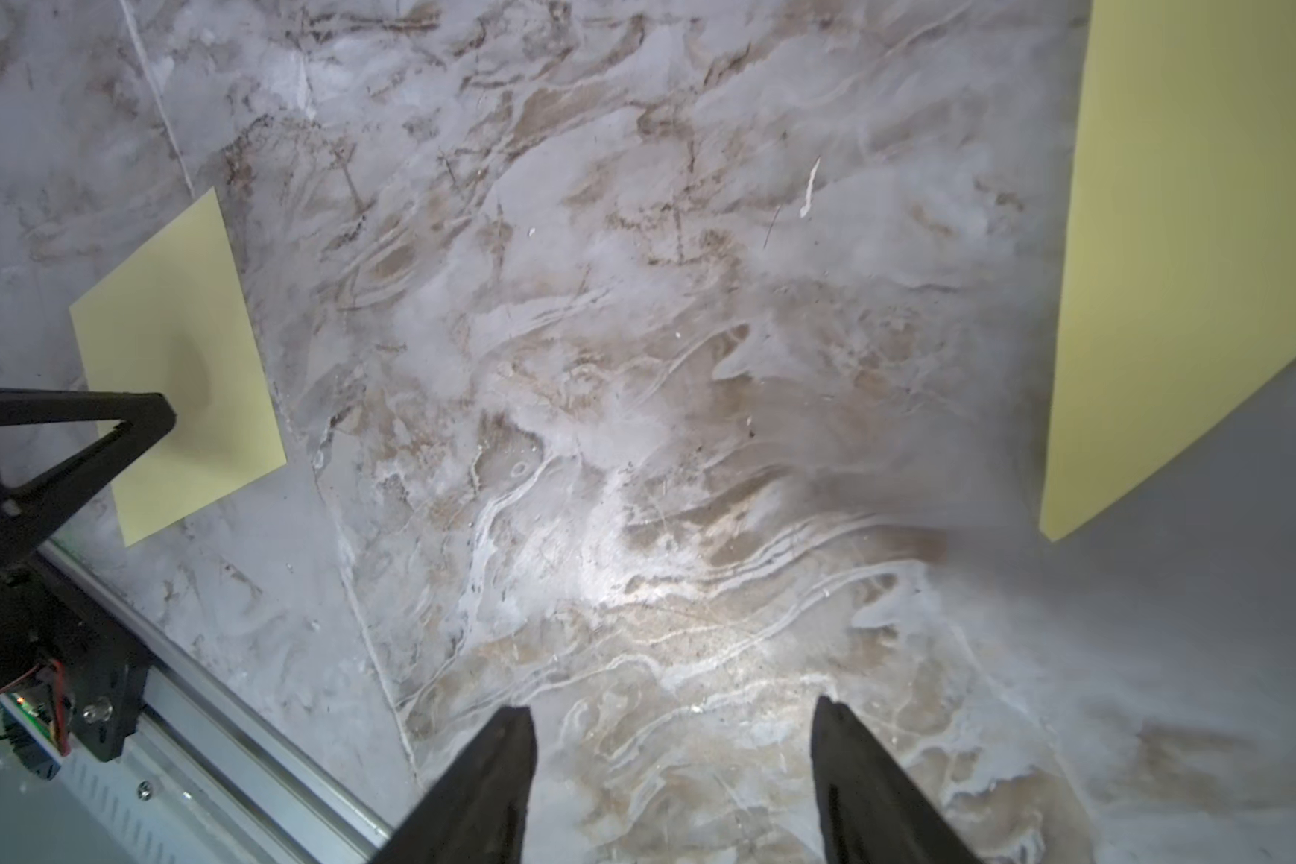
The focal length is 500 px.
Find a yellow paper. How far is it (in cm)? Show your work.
Position in the image: (160, 321)
Edges: (139, 248), (206, 505)
Apparent size = √((206 − 139)² + (505 − 248)²) = 266 px
True size ≈ 14.4 cm
Depth = focal length × true size / apparent size = 500 × 14.4 / 266 = 27.1 cm
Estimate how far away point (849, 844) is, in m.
0.077
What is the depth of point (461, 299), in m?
0.218
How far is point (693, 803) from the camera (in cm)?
19.2
